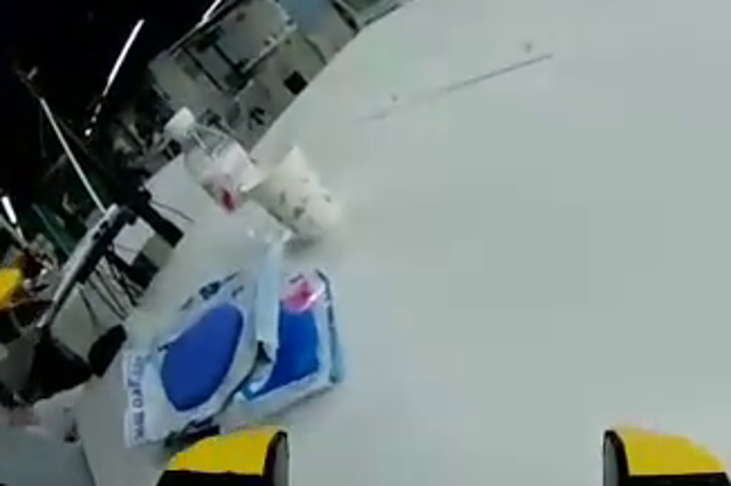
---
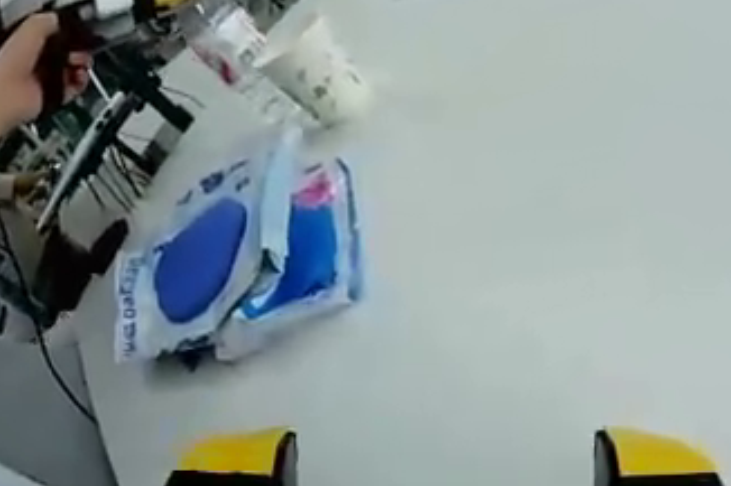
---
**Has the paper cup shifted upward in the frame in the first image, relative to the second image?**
no

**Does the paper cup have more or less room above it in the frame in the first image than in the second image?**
more

